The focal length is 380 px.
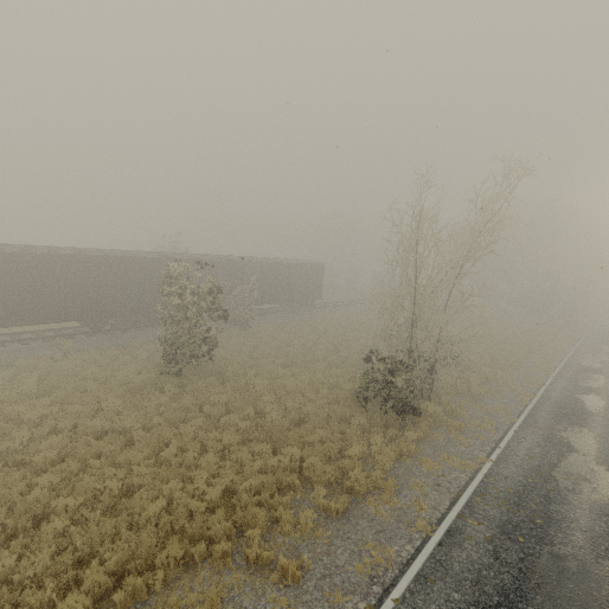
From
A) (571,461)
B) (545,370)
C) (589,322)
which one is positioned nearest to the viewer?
(571,461)

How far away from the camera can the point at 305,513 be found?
936cm

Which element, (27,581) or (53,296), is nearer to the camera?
(27,581)

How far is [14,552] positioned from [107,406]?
6918 mm

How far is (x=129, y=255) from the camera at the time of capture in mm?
22781

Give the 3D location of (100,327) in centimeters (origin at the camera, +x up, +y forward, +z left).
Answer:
(-132, 2263, 1196)

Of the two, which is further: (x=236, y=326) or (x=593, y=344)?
(x=593, y=344)

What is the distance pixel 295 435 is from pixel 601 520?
888 cm

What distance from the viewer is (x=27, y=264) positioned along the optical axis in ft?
61.8

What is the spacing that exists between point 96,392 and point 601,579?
17085 mm

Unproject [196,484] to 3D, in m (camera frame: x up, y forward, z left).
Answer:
(-4.74, 10.39, 2.86)

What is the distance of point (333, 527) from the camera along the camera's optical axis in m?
9.64

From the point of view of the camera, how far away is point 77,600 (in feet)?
23.4

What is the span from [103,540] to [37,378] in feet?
34.1

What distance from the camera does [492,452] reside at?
13.8 m

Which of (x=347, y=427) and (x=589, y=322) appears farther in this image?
(x=589, y=322)

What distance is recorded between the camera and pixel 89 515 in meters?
9.19

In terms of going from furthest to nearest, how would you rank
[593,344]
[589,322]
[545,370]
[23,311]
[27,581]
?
1. [589,322]
2. [593,344]
3. [545,370]
4. [23,311]
5. [27,581]

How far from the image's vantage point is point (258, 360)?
2153cm

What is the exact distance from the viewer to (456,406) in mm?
17952
